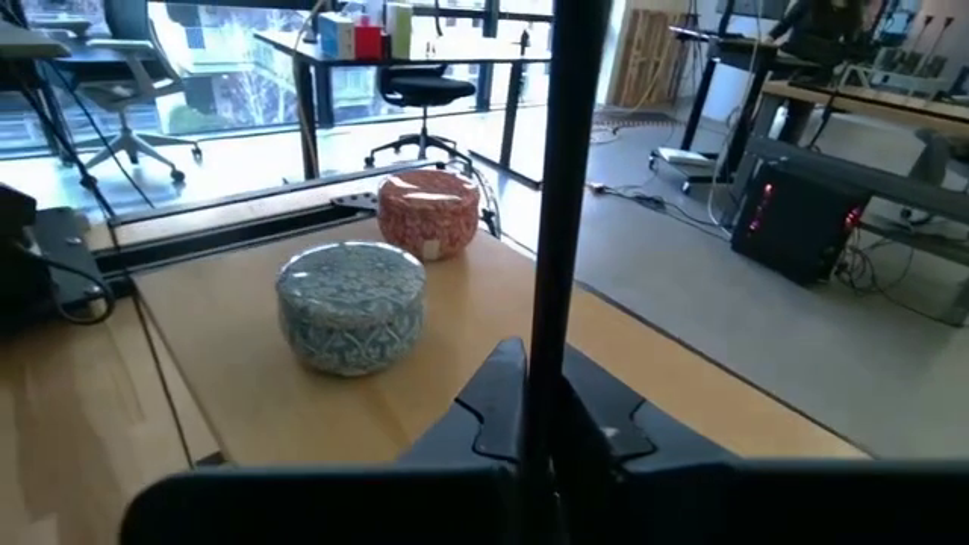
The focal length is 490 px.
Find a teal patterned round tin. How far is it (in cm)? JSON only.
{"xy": [352, 282], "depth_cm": 19.8}
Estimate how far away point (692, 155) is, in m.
3.368
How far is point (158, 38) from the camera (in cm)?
253.9
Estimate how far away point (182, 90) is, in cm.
274.6
